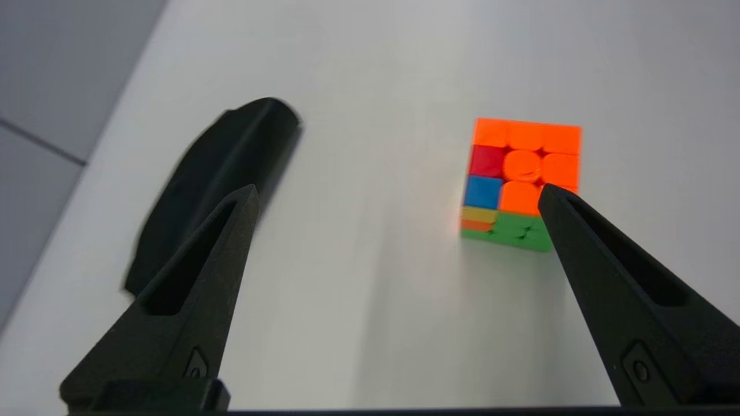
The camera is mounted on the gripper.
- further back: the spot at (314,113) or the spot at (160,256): spot at (314,113)
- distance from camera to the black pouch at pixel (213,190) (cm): 25.7
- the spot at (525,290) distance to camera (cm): 22.4
